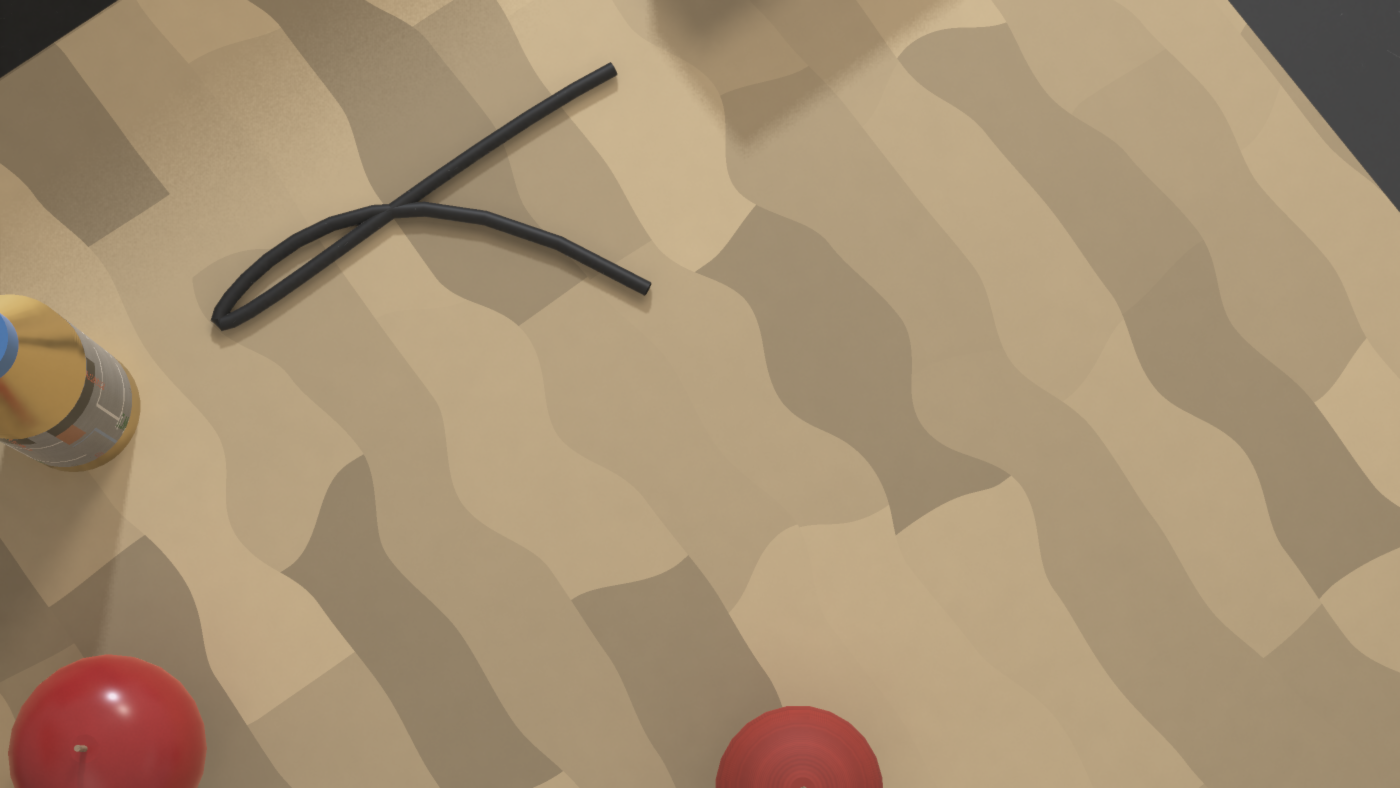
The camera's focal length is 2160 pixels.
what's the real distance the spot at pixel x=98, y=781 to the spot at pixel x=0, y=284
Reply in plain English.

About 0.244 metres apart.

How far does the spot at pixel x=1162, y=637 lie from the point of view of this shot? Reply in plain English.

Maybe 0.945 metres.

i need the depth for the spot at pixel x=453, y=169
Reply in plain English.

I'd estimate 0.977 metres.

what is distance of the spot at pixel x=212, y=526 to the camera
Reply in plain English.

Close to 0.952 metres.

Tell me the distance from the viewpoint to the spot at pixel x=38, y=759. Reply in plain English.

Estimated at 0.865 metres.

